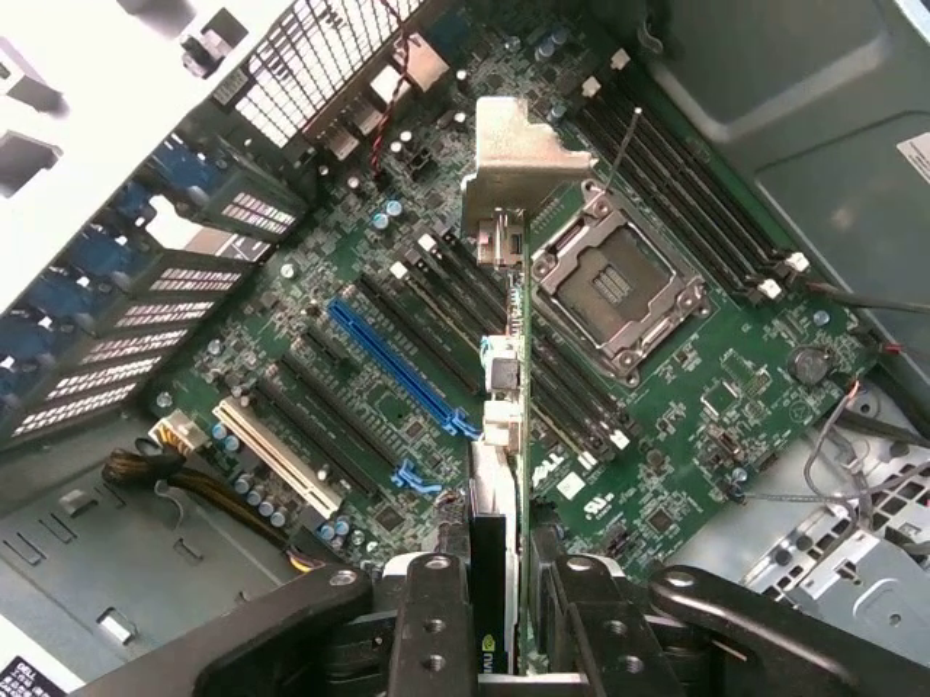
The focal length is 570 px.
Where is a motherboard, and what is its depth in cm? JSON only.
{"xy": [337, 373], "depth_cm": 31.7}
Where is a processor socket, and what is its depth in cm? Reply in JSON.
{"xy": [615, 283], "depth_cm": 31.5}
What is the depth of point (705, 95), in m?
0.290
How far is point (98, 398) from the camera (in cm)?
26.9
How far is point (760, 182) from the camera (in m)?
0.303
